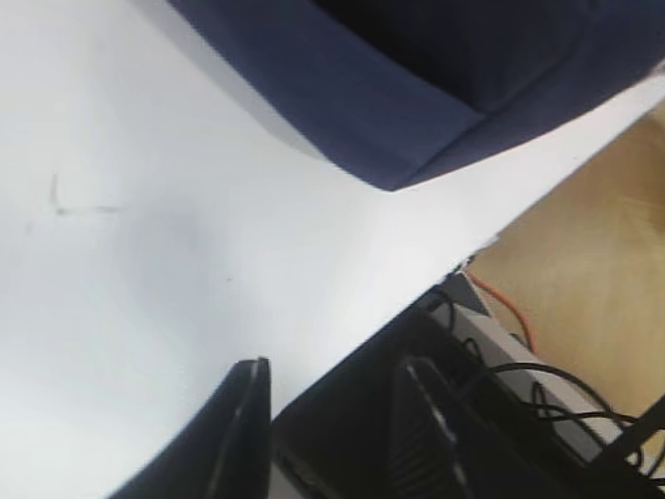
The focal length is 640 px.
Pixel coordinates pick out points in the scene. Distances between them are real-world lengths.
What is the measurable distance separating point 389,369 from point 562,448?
0.827 feet

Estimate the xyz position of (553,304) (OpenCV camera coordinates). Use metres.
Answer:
(0.452, 0.112, 1.335)

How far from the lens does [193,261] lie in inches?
12.69

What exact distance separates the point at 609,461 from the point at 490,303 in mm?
668

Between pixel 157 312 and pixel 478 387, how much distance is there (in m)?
0.567

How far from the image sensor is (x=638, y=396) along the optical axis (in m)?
1.413

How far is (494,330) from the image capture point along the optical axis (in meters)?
1.007

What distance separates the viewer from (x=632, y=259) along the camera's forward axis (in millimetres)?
1381

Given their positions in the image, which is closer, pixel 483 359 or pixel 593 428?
pixel 593 428

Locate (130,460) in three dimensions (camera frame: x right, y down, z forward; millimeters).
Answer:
(-101, 105, 323)

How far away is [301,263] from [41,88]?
150 millimetres

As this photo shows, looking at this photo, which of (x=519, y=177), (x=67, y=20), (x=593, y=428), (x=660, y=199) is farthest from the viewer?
(x=660, y=199)

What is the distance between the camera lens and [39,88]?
29.3cm

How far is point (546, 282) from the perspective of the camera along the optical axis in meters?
1.325

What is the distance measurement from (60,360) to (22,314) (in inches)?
1.10

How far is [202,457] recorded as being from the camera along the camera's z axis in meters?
0.083

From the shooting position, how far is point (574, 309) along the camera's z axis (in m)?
1.351

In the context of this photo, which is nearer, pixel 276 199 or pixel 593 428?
pixel 276 199

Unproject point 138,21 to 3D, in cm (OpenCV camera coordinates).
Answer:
(-9.2, -10.8, 30.4)

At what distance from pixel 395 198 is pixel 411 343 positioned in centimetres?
59.3

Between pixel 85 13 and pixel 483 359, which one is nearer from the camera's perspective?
pixel 85 13

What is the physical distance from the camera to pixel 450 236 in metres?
0.370

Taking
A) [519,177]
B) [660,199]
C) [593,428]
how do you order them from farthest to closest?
1. [660,199]
2. [593,428]
3. [519,177]
